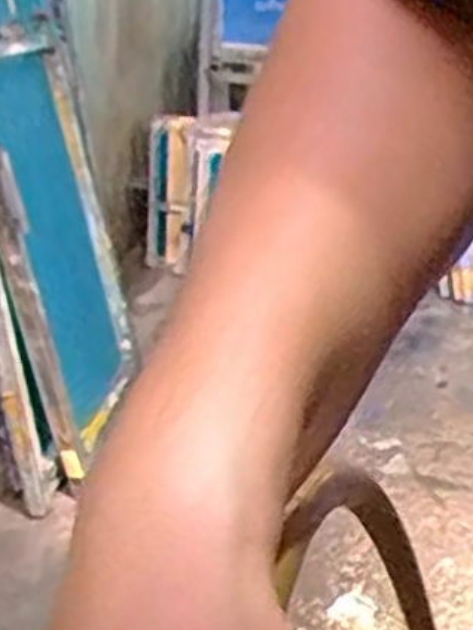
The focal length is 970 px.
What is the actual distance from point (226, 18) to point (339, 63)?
2.693m

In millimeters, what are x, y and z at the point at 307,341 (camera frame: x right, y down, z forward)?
(18, 7, 241)

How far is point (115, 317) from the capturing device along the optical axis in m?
2.090

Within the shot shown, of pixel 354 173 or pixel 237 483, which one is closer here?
pixel 237 483

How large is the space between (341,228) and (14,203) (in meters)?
1.261

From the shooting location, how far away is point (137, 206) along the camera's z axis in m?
2.926

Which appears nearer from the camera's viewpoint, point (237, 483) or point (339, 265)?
point (237, 483)

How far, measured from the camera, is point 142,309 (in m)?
2.541

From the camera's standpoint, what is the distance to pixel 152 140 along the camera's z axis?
2.897 metres

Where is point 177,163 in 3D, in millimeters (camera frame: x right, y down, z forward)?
(-174, -450, 2938)

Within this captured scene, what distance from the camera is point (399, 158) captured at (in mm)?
280

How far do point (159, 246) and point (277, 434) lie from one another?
2696 millimetres

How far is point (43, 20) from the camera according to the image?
5.940 feet

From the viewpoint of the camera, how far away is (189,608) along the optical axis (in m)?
0.196

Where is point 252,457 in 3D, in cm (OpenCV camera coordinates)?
(0.3, 3.2, 21.2)

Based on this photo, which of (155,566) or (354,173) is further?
(354,173)

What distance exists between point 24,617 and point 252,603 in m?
1.223

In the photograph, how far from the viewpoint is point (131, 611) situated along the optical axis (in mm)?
196

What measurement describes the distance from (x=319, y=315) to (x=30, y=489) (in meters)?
1.405

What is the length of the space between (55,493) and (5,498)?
84 millimetres

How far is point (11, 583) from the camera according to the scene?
55.93 inches
